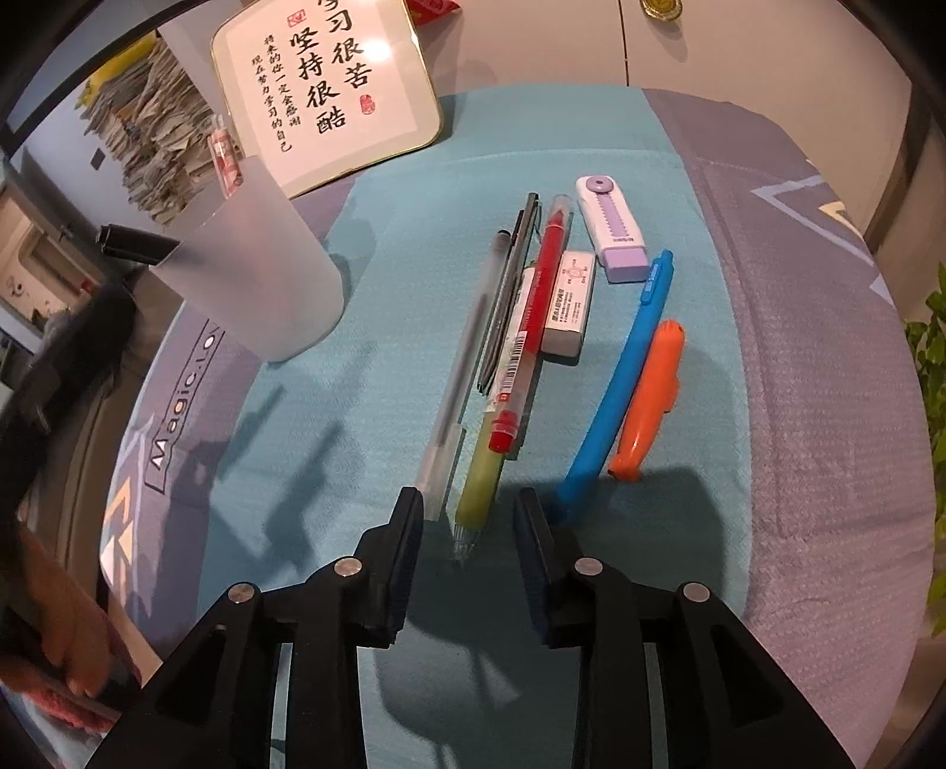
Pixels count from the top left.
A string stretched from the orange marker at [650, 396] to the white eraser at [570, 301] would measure five centimetres.
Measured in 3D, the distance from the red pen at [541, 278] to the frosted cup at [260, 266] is twelve centimetres.
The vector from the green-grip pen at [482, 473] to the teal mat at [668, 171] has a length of twenty-two centimetres.
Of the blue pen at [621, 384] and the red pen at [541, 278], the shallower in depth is the blue pen.
